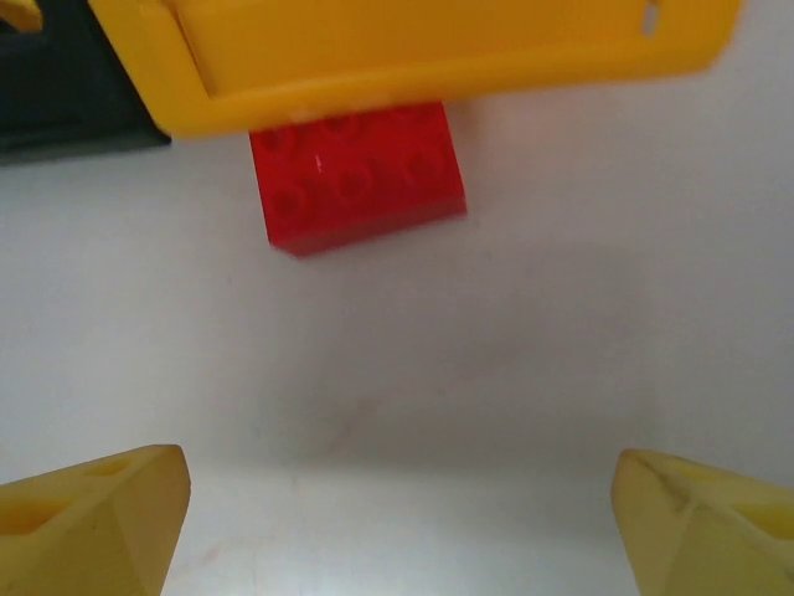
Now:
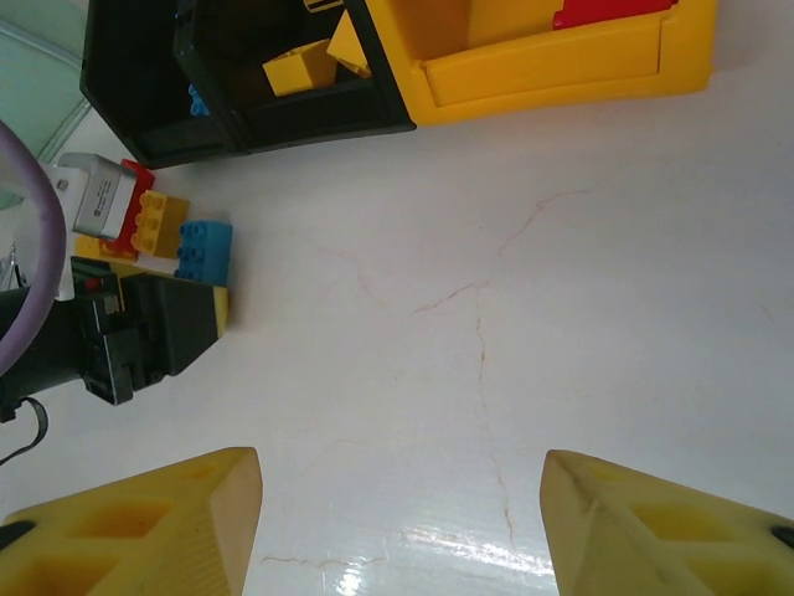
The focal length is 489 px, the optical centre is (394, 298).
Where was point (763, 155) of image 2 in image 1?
[712, 366]
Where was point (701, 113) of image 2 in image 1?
[619, 282]
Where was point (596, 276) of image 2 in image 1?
[463, 545]
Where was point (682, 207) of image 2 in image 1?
[599, 438]
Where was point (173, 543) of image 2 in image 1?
on the gripper
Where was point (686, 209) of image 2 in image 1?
[604, 441]
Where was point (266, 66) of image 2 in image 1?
out of view
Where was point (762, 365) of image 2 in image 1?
out of view
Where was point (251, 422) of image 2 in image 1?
out of view
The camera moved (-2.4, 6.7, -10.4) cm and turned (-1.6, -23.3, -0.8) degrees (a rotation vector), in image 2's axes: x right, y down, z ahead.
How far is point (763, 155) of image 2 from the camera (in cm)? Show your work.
Match in image 1: (712, 366)
Lens distortion: small
With the camera's turn undone = (712, 366) rotated by (1.6, 23.3, 0.8) degrees = (1123, 391)
Shift in x = 1123 - 763 = 360 px
Pixels from centre = 1123 - 394 = 729 px
Depth = (focal length * move right - pixels from centre * move ahead) / shift = (489 * (-2.4) - 729 * (-10.4)) / 360 = (-1173.6 - (-7581.6)) / 360 = 6408 / 360 = 17.8 cm
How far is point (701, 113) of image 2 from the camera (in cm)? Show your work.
Match in image 1: (619, 282)
Lens distortion: small
With the camera's turn undone = (619, 282) rotated by (1.6, 23.3, 0.8) degrees = (938, 266)
Shift in x = 938 - 701 = 237 px
Pixels from centre = 938 - 394 = 544 px
Depth = (focal length * move right - pixels from centre * move ahead) / shift = (489 * (-2.4) - 544 * (-10.4)) / 237 = (-1173.6 - (-5657.6)) / 237 = 4484 / 237 = 18.9 cm
